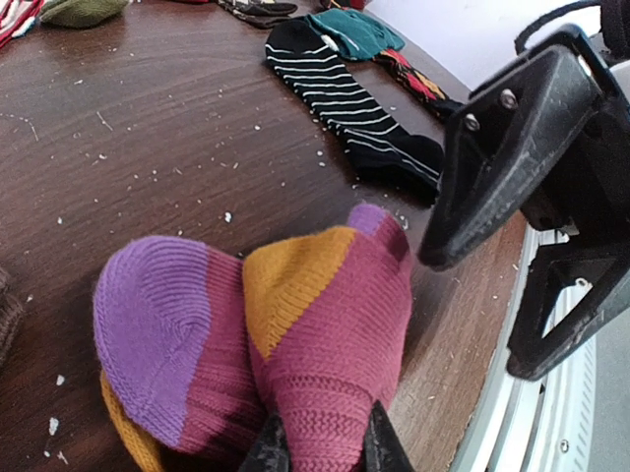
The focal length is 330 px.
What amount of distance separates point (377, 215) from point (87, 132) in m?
0.14

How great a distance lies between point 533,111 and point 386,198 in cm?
13.5

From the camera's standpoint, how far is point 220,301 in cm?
11.1

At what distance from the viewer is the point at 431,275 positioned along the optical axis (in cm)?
18.6

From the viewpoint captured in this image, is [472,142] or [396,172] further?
[396,172]

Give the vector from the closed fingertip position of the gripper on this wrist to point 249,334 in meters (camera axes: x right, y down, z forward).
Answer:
(-0.024, -0.025, 0.004)

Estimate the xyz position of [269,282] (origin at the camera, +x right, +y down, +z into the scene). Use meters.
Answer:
(-0.017, 0.011, 0.101)

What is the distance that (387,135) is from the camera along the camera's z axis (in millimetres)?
246

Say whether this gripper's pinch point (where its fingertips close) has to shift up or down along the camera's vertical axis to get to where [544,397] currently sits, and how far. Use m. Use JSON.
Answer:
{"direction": "down", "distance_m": 0.053}

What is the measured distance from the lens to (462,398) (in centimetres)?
14.8

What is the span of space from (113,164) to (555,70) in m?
0.17

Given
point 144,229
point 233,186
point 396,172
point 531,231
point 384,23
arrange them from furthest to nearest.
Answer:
point 384,23
point 531,231
point 396,172
point 233,186
point 144,229

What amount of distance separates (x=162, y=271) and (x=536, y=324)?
0.13 meters

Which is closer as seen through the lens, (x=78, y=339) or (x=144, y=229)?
(x=78, y=339)

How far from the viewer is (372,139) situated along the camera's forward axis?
22.3 cm

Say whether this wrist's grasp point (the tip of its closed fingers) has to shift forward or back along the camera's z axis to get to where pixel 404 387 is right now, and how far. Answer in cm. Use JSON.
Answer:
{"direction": "forward", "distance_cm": 4.4}

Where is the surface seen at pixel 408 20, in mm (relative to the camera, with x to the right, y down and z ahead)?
(182, -490, 589)

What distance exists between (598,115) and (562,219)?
0.183ft

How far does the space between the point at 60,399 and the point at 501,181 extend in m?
0.14

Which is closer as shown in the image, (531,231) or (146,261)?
(146,261)

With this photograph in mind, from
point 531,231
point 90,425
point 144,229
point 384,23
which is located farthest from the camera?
point 384,23

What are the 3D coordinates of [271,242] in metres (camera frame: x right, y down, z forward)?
(-0.024, -0.002, 0.147)

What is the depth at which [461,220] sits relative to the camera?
80 mm

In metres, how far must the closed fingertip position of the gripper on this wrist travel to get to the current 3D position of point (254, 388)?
0.02

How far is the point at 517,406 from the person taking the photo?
16.2 centimetres

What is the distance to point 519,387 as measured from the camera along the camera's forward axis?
17.2 cm

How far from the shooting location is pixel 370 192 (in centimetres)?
20.2
